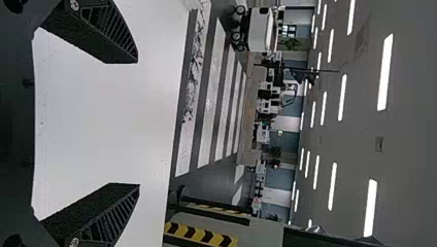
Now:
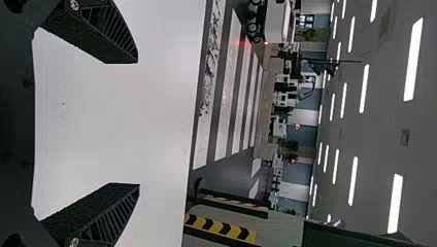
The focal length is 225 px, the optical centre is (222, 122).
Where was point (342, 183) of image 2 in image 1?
[322, 189]
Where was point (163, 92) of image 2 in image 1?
[144, 105]
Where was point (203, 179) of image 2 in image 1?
[185, 186]
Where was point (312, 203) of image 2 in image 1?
[294, 208]
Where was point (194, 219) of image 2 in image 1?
[176, 228]
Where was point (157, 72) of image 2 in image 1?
[138, 87]
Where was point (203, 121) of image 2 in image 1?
[186, 128]
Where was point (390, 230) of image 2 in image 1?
[366, 233]
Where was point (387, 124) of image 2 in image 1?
[363, 131]
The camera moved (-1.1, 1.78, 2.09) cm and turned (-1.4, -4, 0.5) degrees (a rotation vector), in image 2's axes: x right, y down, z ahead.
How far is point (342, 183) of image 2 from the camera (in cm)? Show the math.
Match in image 1: (322, 189)
Lens distortion: small
With the camera's turn undone = (322, 189) rotated by (1.4, 4, -0.5) degrees = (341, 184)
Shift in x = 341 - 342 = -1 px, too small to triangulate
Estimated depth ≈ 668.4 cm
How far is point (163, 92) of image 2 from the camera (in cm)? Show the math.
Match in image 1: (144, 105)
Lens distortion: small
With the camera's turn undone = (144, 105) rotated by (1.4, 4, -0.5) degrees = (161, 100)
Shift in y = 100 - 92 = 8 px, too small to triangulate
Estimated depth ≈ 48.7 cm
